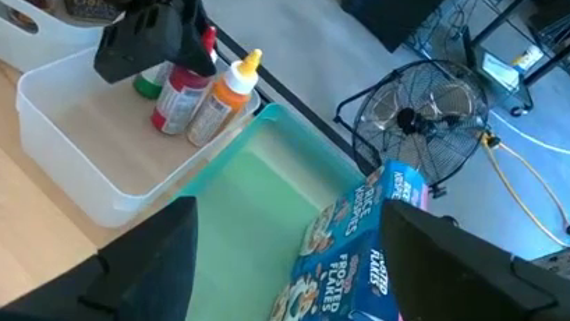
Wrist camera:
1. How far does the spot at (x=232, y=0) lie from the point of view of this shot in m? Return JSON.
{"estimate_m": 2.21}
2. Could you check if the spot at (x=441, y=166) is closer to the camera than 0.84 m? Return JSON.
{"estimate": false}
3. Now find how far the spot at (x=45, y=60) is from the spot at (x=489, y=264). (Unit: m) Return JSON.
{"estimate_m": 0.39}
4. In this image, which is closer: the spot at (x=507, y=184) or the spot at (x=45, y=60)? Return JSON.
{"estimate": "spot at (x=45, y=60)"}
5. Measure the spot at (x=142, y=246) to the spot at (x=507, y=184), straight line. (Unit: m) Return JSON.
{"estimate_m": 2.81}
